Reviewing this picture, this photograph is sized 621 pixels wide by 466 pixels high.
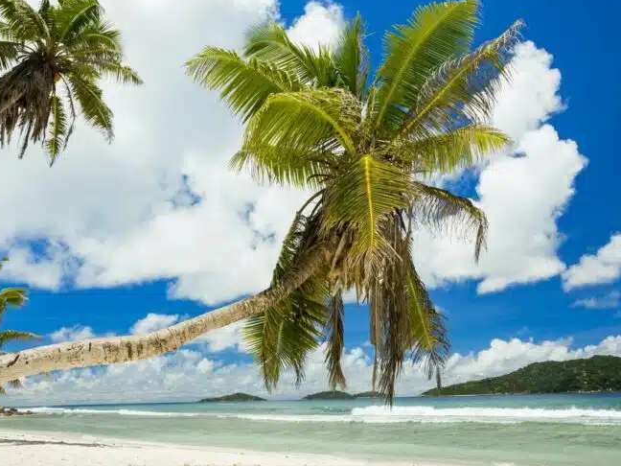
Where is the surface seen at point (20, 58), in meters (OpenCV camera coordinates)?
(-6.59, -3.98, 12.68)

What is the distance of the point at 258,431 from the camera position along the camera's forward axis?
833 inches

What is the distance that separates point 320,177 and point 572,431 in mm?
13150

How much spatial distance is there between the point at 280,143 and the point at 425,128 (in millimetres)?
2294

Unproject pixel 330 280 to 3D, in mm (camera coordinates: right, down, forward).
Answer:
(317, 759, 8834)

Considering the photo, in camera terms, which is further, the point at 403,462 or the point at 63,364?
the point at 403,462

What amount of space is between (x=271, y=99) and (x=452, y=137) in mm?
3081

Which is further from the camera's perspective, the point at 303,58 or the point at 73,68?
the point at 73,68

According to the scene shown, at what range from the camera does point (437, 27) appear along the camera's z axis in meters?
8.41

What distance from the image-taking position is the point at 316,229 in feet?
28.7

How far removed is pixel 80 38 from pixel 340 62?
6.63 metres

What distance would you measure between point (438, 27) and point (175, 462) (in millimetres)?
8174

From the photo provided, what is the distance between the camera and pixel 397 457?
1162 cm

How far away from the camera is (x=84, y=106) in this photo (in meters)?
14.1

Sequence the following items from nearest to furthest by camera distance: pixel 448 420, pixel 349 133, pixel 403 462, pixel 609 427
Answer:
pixel 349 133
pixel 403 462
pixel 609 427
pixel 448 420

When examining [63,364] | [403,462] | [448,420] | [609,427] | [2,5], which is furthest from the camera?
[448,420]

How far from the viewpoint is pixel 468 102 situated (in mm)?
8468

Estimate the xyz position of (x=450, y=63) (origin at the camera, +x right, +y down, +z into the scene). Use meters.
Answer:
(2.08, -2.50, 8.26)

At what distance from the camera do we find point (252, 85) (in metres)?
8.72

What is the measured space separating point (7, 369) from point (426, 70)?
7.12 m

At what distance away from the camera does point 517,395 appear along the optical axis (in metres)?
74.2

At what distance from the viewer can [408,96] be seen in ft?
28.6

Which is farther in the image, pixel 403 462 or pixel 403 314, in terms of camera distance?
pixel 403 462
